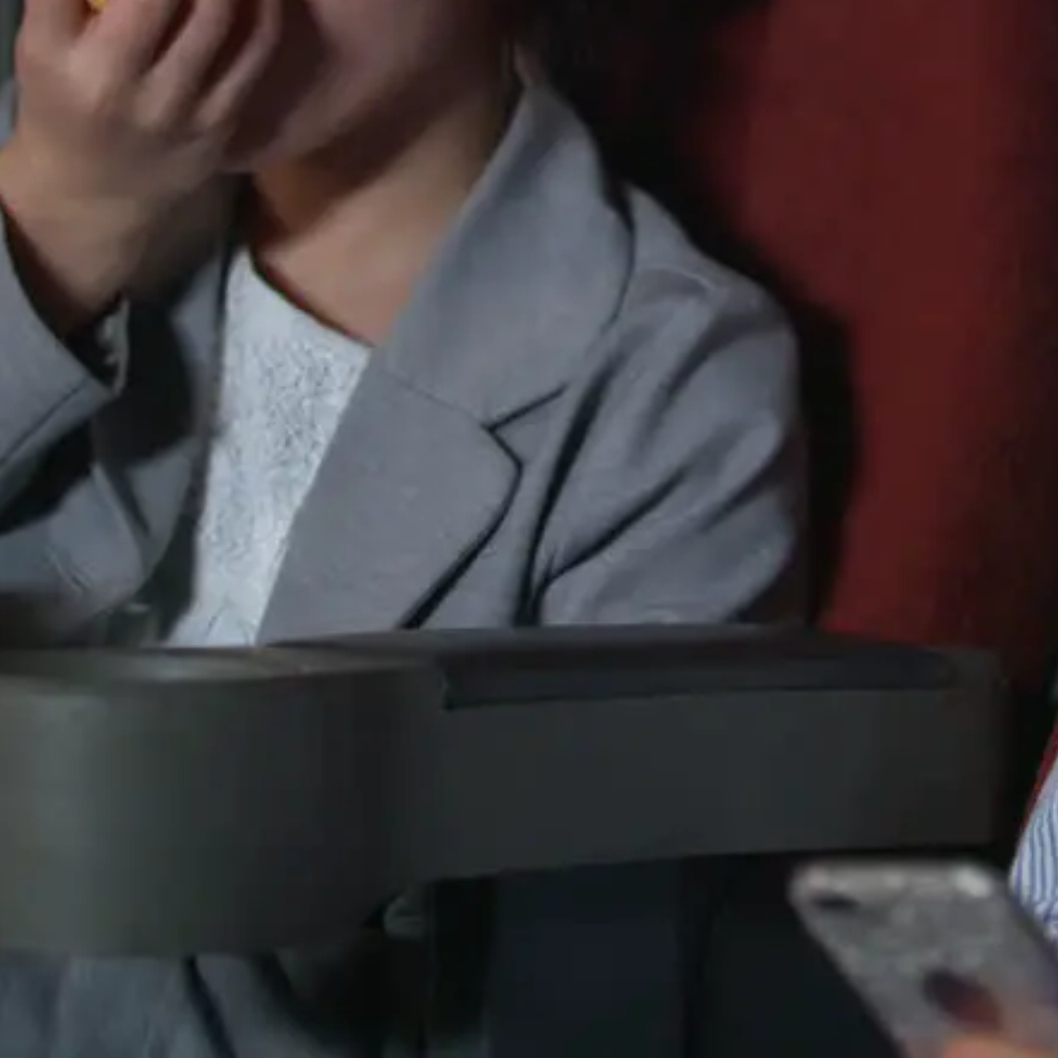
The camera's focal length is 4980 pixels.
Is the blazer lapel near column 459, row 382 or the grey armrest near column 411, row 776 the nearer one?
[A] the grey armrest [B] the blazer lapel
A
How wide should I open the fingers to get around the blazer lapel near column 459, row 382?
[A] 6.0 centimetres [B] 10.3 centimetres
A
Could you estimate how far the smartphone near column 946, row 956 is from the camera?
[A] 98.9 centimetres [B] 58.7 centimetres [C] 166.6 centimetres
A
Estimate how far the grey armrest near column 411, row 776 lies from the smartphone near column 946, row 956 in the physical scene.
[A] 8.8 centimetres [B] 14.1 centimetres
B
